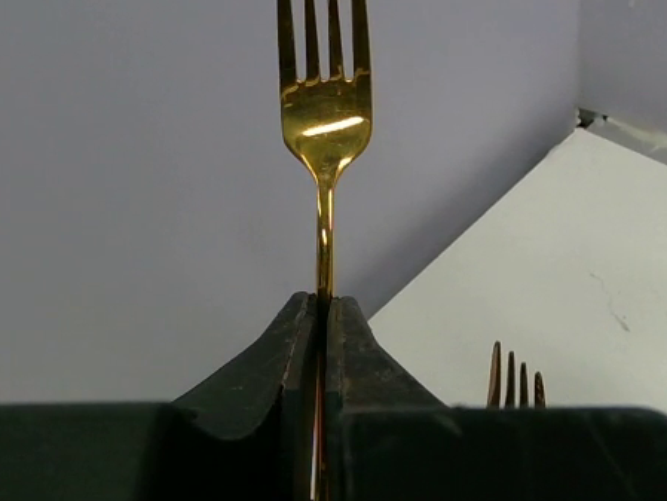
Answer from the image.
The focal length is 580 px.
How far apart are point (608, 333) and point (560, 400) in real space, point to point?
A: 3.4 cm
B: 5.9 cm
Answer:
B
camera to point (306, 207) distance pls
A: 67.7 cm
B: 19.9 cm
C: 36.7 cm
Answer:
C
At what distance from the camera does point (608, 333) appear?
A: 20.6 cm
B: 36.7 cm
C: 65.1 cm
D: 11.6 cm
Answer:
B
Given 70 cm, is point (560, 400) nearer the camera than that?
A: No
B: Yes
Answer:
B
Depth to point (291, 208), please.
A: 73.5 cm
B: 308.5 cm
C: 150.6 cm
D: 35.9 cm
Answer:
D
